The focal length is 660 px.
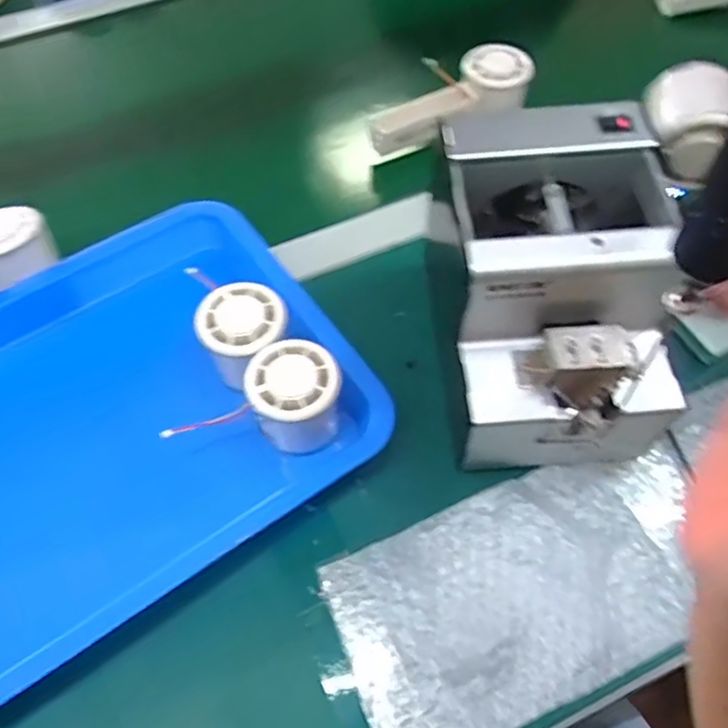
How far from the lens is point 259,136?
1572 mm

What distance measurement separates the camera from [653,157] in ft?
1.263

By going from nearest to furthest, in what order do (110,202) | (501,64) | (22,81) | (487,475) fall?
(487,475), (501,64), (22,81), (110,202)

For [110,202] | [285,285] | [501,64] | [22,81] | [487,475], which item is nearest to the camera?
[487,475]

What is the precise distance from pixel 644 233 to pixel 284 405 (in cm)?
22.5

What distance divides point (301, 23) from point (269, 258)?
111.3 cm

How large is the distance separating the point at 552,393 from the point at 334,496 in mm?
157

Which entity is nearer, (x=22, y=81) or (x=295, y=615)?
(x=295, y=615)

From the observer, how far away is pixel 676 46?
626 millimetres

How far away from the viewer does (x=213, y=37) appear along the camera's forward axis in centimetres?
138.9

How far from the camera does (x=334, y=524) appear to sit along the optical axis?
429 millimetres

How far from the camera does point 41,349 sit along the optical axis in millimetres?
470

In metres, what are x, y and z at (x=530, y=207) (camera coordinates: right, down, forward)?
(0.107, -0.101, 0.423)

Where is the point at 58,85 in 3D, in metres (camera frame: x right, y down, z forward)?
(-0.628, -0.572, 1.351)

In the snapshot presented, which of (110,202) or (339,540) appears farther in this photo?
(110,202)

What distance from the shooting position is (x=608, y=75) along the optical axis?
74.5cm

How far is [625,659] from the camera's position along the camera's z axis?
37.4cm

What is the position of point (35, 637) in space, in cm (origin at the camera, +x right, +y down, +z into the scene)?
(-20.4, 17.0, 40.8)

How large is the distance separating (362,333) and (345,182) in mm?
1301

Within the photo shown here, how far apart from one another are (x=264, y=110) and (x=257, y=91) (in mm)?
43

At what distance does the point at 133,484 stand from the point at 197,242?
7.38 inches

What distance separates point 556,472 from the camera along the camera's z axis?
43.7 centimetres

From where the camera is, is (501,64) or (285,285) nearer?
(285,285)
